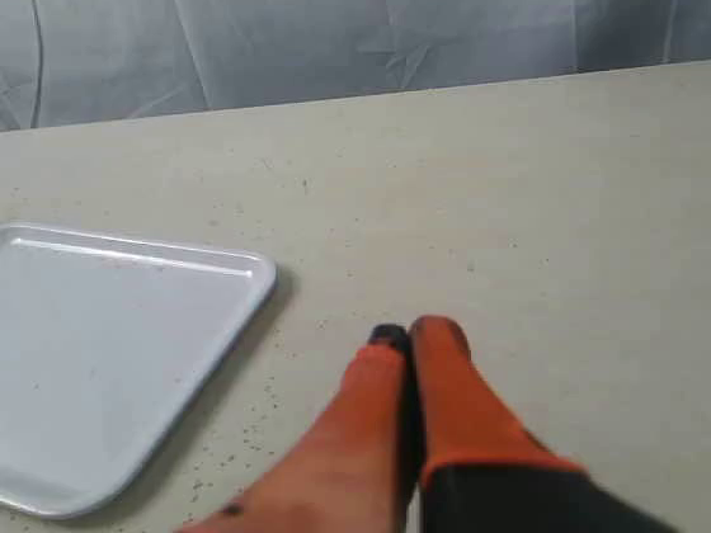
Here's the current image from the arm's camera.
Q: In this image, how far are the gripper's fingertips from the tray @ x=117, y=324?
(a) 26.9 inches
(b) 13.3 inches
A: (b)
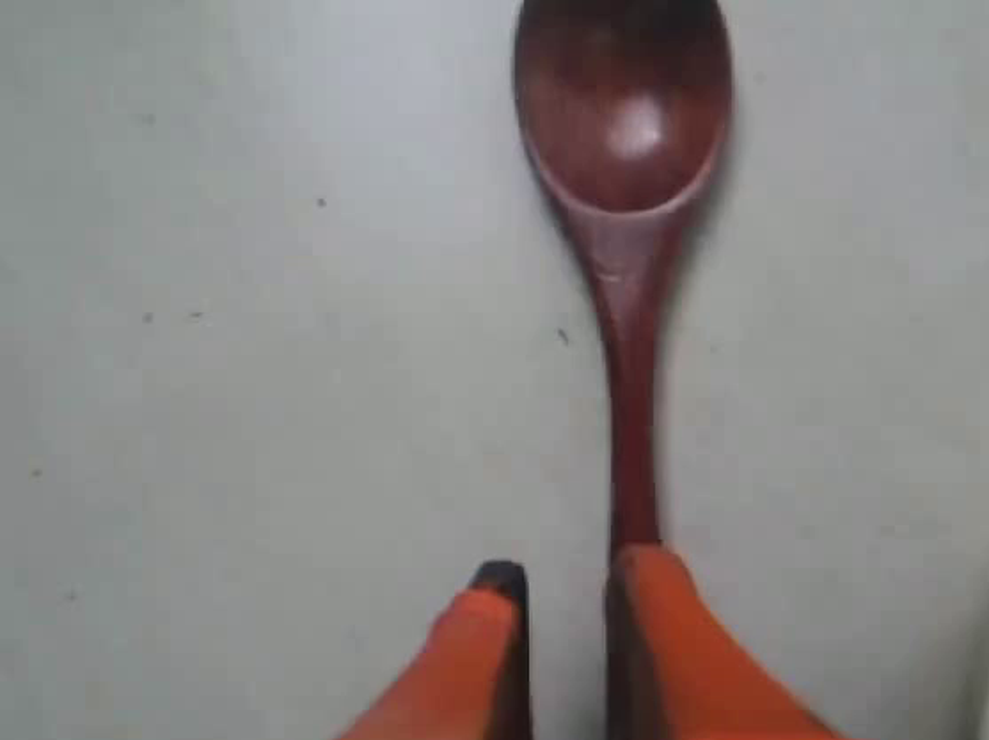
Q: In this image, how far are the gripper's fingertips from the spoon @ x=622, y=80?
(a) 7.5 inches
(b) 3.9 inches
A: (b)
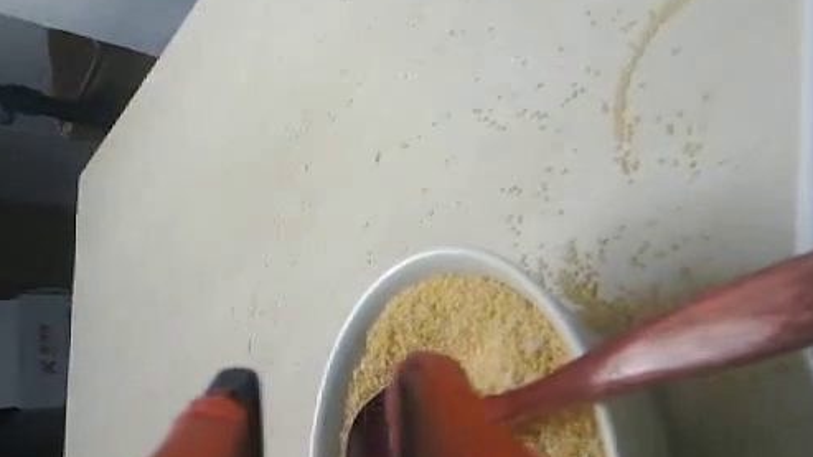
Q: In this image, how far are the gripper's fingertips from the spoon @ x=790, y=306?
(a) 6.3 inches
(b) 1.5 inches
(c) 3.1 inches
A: (c)
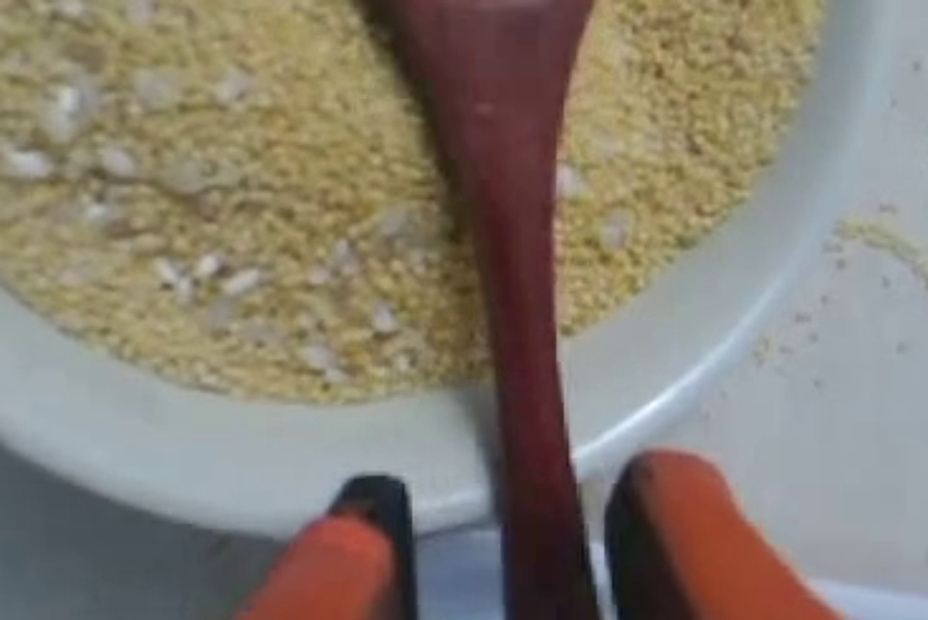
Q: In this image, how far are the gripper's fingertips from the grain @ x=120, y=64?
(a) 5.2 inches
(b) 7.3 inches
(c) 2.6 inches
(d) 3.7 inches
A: (c)
